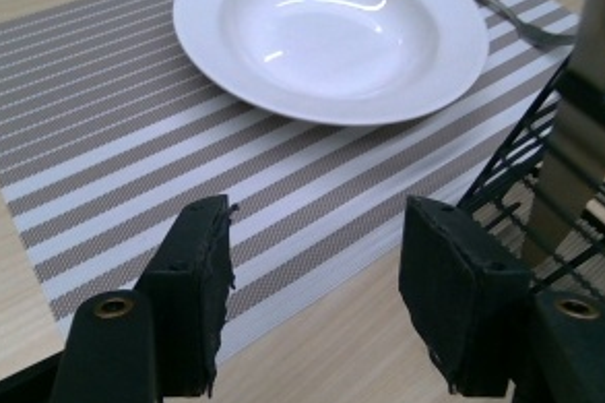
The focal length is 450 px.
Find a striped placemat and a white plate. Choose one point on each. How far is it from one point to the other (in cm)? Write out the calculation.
Striped placemat: at (118, 137), depth ~ 27.2 cm
White plate: at (343, 42), depth ~ 32.5 cm
Difference in the image plane ~ 16.5 cm
Depth difference = 32.5 - 27.2 = 5.3 cm
Straight-line distance = sqrt(difference in the image plane**2 + depth difference**2) = sqrt(16.5**2 + 5.3**2) = 17.3 cm
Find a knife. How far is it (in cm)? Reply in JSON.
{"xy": [583, 143], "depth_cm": 13.6}
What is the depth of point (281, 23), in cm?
33.2
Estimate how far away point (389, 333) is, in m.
0.218
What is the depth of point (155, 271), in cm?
7.3
